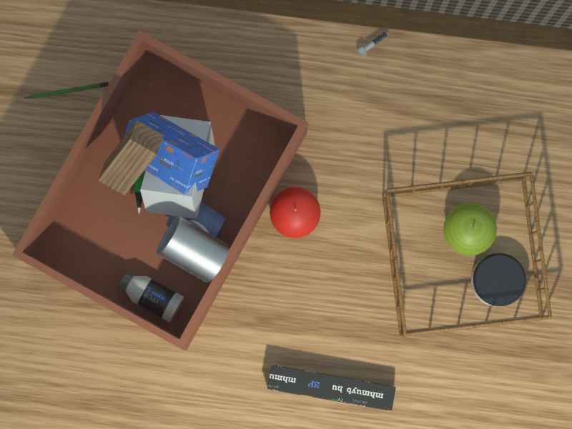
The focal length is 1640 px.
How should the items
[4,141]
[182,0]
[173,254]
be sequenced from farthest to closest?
[182,0]
[4,141]
[173,254]

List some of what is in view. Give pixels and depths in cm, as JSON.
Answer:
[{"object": "can", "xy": [498, 279], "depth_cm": 260.2}, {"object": "mug", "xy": [193, 248], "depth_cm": 248.9}]

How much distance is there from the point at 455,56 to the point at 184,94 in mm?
444

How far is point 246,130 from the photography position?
265.4 cm

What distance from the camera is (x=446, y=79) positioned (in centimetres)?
266.5

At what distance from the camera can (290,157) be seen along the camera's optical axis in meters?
2.576

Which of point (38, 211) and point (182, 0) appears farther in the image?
point (182, 0)

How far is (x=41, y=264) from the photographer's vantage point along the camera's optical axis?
8.257 feet

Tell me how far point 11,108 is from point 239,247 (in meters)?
0.454

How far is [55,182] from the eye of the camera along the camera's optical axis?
2.528 m

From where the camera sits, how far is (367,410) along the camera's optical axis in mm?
2618

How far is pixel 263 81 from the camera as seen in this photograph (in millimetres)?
2664

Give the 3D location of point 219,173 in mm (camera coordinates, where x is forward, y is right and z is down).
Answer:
(2647, -108, -66)

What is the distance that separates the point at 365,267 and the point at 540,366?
12.64 inches

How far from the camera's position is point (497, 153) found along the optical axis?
265.5 cm

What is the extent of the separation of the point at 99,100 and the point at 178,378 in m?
0.462

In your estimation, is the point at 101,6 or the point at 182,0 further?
the point at 182,0

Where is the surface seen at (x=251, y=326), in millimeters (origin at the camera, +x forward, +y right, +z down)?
(2629, -56, 179)
